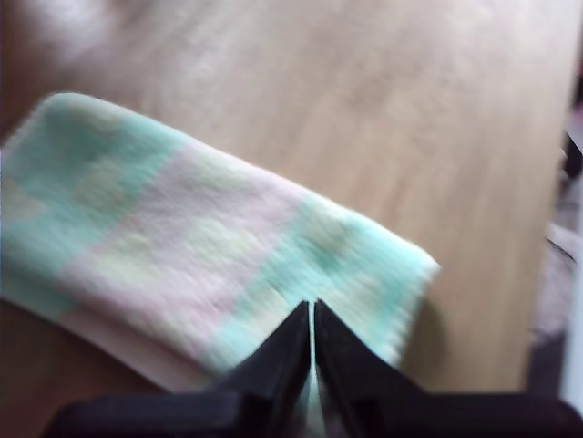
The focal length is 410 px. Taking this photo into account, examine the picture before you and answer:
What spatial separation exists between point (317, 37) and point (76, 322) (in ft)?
0.86

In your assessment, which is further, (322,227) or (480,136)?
(480,136)

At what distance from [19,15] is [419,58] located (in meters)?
0.31

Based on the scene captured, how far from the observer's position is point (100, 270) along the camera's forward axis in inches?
8.29

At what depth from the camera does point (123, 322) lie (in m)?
0.21

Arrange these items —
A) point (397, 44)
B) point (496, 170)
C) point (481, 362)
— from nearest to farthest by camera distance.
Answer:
point (481, 362) < point (496, 170) < point (397, 44)

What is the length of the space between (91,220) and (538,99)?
1.064 feet

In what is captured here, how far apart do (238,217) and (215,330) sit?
6.7cm

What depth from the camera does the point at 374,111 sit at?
11.58 inches

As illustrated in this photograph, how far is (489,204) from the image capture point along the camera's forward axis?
0.874 ft

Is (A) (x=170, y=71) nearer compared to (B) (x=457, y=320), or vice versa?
(B) (x=457, y=320)

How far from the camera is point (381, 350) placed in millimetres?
208

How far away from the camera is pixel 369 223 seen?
24.1cm

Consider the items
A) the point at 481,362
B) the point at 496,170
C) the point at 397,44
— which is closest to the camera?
the point at 481,362

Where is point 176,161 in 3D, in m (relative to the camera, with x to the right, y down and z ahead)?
(-0.072, -0.037, 0.244)

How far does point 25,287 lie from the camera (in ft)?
0.67

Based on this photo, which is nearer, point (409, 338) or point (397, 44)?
point (409, 338)

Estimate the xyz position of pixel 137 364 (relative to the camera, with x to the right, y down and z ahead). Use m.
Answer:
(-0.078, 0.068, 0.200)

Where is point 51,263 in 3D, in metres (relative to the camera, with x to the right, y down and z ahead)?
(-0.120, 0.019, 0.203)

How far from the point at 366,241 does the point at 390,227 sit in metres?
0.02

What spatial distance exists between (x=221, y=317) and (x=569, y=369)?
0.649 feet

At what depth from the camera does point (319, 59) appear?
1.034 feet

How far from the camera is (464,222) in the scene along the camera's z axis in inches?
10.15
